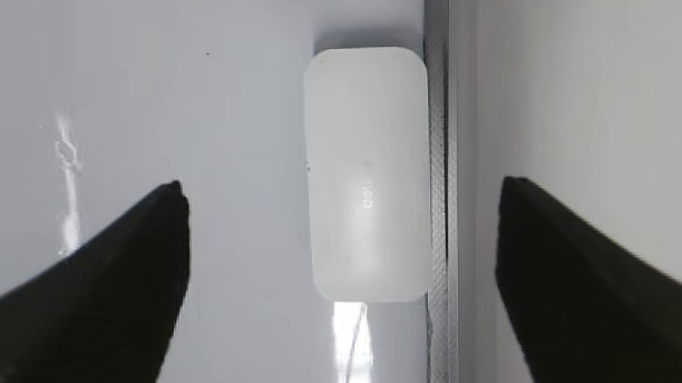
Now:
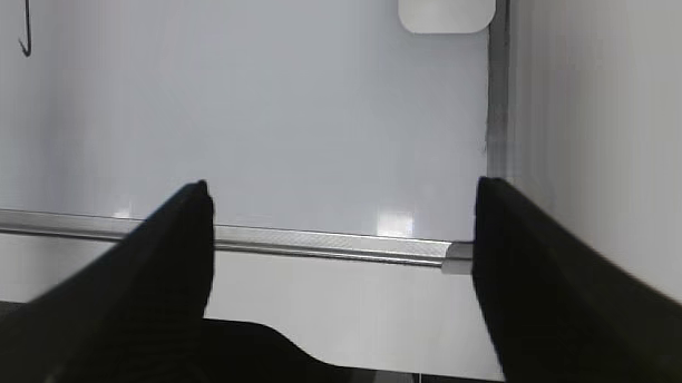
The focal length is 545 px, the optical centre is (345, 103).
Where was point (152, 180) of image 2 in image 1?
out of view
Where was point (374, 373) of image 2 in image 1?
out of view
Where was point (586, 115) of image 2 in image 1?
hidden
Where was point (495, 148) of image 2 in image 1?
out of view
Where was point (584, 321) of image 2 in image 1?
on the gripper
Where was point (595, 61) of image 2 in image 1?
hidden
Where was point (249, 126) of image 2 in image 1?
hidden
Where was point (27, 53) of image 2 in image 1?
out of view
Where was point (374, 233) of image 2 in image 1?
out of view
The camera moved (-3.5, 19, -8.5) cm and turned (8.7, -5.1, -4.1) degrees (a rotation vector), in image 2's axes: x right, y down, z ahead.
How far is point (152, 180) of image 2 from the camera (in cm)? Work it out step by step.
In image 1: out of view, so can't triangulate
Depth by eye ≈ 41.3 cm
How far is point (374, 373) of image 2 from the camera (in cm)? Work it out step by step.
In image 1: out of view, so can't triangulate
Depth by eye ≈ 38.4 cm
